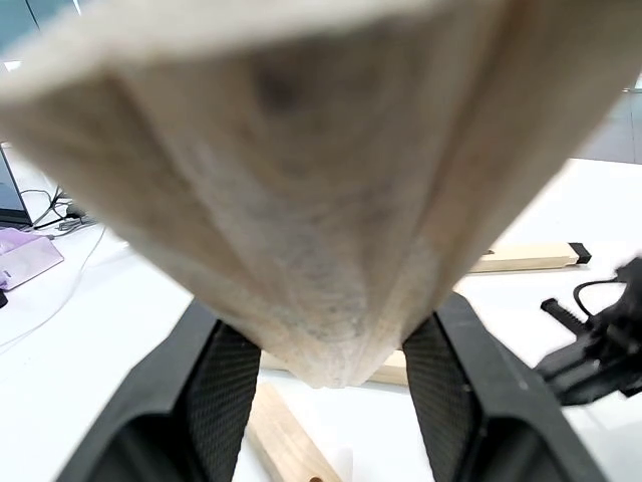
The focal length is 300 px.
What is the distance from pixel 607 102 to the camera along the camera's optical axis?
0.038 meters

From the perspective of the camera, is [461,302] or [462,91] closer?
[462,91]

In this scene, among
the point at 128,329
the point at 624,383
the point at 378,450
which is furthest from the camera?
the point at 128,329

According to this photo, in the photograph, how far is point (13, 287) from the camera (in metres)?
0.501

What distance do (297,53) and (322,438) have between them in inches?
10.73

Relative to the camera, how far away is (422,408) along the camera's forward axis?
0.073 metres

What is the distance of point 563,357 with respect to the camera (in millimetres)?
199

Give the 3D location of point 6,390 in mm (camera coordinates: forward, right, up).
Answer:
(325, -352, -140)

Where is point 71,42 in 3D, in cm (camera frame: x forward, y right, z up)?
(3.5, -3.0, 2.6)

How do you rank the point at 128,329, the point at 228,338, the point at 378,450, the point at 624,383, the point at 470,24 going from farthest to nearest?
the point at 128,329, the point at 378,450, the point at 624,383, the point at 228,338, the point at 470,24

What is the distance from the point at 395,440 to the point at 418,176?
0.831ft

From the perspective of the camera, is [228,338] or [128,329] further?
[128,329]

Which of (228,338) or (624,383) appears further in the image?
(624,383)

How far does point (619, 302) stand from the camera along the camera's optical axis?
0.581 ft

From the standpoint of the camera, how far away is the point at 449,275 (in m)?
0.060

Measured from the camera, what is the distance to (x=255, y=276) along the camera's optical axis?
56 millimetres

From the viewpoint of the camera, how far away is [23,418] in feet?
0.967

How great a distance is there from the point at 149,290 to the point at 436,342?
0.478 meters

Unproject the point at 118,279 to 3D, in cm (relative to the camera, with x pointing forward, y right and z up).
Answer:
(48.2, -33.0, -2.7)

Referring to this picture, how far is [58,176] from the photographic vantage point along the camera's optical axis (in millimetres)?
41

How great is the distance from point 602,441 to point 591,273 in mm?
220

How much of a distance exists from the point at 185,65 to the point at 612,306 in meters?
0.244

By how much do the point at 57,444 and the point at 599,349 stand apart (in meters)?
0.433
